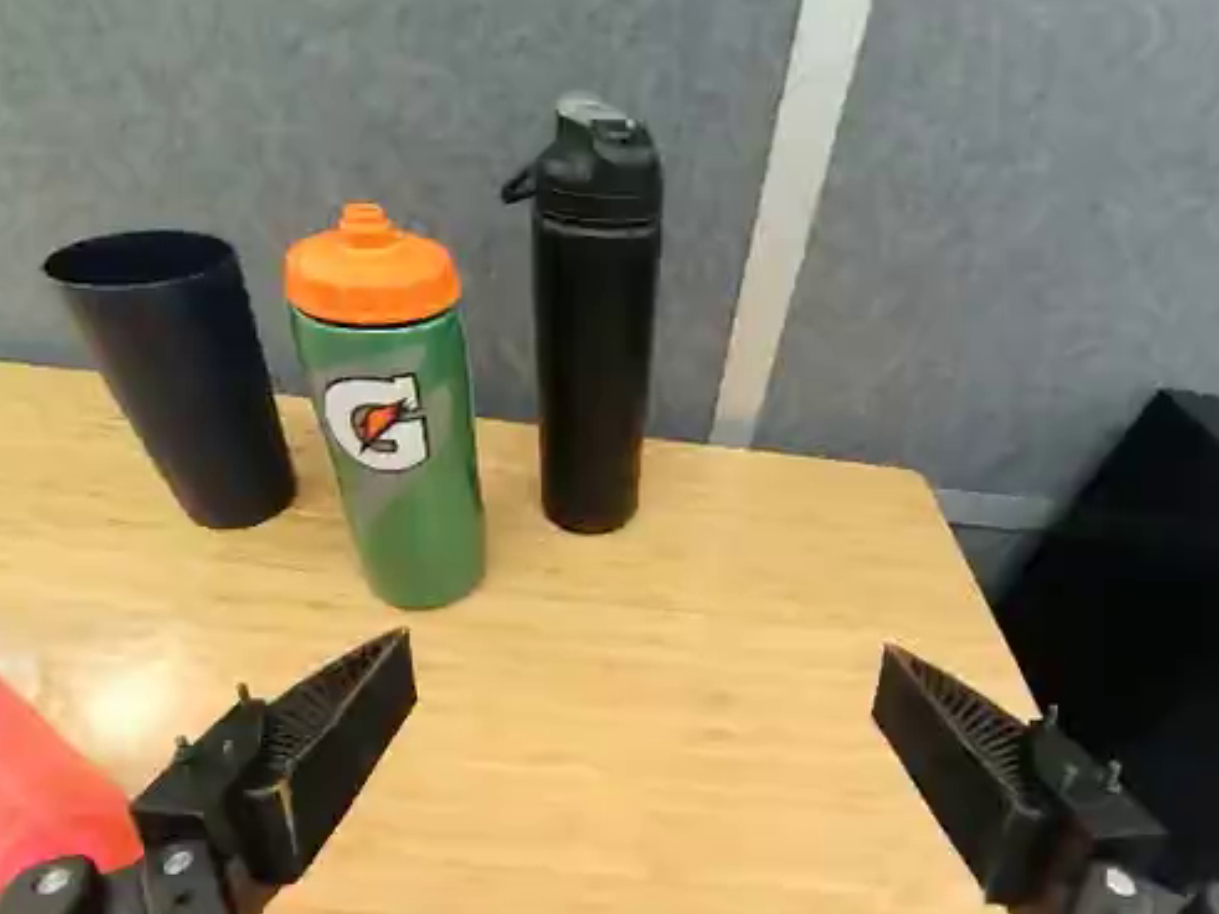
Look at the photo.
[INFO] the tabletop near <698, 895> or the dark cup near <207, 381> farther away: dark cup
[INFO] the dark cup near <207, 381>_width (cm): 8
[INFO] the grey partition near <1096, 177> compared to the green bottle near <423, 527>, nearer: green bottle
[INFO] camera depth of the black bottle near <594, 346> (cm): 34
